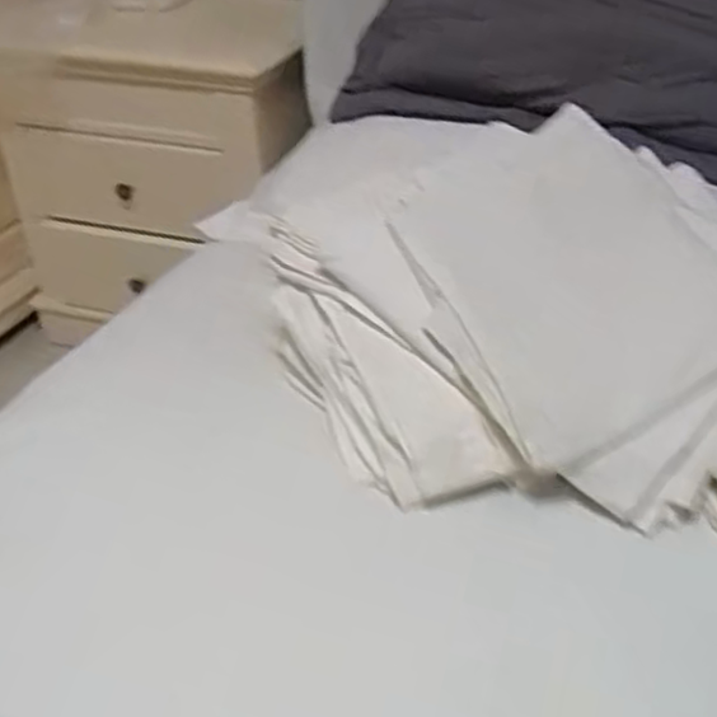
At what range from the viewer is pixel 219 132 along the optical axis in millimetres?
1477

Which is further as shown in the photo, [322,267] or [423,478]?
[322,267]

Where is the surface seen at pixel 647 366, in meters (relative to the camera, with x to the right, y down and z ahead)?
(0.224, 0.006, 0.676)

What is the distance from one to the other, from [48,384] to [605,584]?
1.735 ft

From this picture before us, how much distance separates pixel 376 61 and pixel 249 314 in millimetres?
382

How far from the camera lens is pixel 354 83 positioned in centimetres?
113.4

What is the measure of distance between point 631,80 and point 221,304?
1.663 ft

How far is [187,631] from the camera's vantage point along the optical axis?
74.5cm

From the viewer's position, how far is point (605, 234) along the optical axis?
73.5cm

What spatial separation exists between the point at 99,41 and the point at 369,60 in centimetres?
59.9

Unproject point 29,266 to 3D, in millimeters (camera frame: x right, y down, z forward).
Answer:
(-635, -184, 1836)

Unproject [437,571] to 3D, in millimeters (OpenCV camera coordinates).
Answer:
(66, 169, 730)

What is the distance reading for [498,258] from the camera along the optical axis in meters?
0.738

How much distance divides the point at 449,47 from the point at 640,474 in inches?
24.43

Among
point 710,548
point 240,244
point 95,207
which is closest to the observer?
point 710,548

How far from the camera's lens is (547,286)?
72.5 cm

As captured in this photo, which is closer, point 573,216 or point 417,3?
point 573,216

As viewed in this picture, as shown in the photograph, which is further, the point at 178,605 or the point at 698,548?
the point at 178,605

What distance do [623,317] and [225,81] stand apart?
3.013 feet

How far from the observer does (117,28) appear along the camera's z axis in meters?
1.543

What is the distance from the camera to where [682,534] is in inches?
25.40

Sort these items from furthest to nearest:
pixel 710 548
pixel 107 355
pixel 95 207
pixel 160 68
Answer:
pixel 95 207 > pixel 160 68 > pixel 107 355 > pixel 710 548

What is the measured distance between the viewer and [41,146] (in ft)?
5.418
